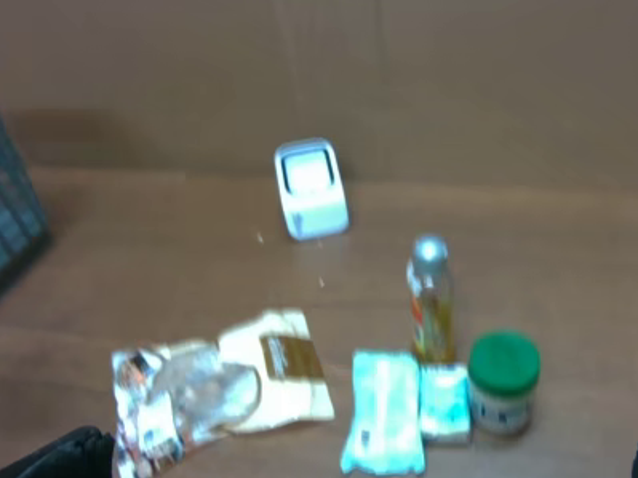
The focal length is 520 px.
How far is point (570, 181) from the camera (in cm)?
78.5
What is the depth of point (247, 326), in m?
0.608
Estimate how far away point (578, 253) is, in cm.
68.9
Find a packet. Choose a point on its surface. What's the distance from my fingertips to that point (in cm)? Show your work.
Where the fingertips would meet: at (384, 456), depth ≈ 9.5 cm
Packet: at (384, 453), depth ≈ 49.5 cm
Forward = object depth - fingertip depth = 49.5 - 9.5 = 40.0 cm
Right of the fingertips ≈ -0.1 cm
Down from the fingertips ≈ 14.4 cm
Distance = √(forward² + right² + down²) = √(40.0² + (-0.1)² + 14.4²) = 42.5 cm
